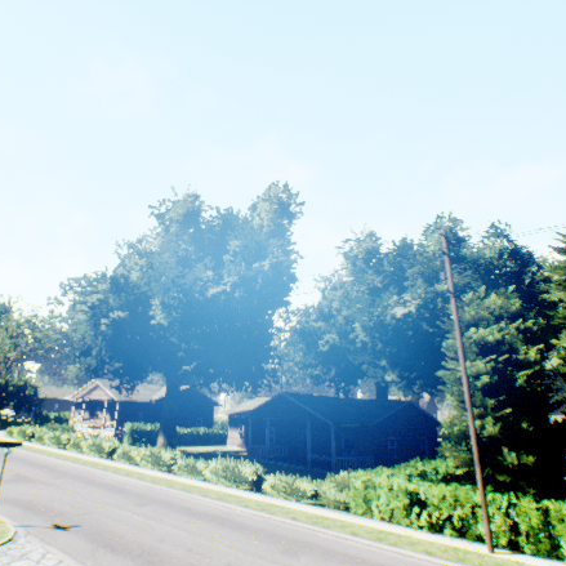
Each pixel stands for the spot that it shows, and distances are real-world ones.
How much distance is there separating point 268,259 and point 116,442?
1873 cm

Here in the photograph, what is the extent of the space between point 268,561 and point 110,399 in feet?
148

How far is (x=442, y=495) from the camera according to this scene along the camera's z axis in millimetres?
18706

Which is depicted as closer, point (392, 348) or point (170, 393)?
point (170, 393)

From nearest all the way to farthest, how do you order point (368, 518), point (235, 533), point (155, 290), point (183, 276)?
point (235, 533) → point (368, 518) → point (155, 290) → point (183, 276)

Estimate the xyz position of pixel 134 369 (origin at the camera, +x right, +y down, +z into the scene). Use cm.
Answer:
(-1255, 723, 3409)

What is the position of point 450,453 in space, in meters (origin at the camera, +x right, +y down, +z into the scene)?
(10.06, 10.36, 28.16)

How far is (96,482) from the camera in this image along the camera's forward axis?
74.1 ft

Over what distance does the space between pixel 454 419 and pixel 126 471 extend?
68.6 ft

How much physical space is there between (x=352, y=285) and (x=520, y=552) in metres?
39.2

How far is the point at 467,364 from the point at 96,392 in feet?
135

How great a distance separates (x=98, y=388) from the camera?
4934cm

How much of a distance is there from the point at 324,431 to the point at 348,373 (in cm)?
1380

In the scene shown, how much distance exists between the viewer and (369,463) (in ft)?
118

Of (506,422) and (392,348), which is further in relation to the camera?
(392,348)

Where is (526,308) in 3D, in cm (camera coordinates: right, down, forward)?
(3735, 368, 7049)

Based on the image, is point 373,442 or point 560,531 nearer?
point 560,531

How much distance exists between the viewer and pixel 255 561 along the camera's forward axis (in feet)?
42.6

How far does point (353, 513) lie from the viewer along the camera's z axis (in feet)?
67.4

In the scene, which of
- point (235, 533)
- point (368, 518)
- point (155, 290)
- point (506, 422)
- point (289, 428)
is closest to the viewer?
point (235, 533)

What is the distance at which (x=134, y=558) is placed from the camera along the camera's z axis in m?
12.1

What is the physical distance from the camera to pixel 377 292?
55475 mm

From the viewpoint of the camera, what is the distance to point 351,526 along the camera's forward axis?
1767 cm
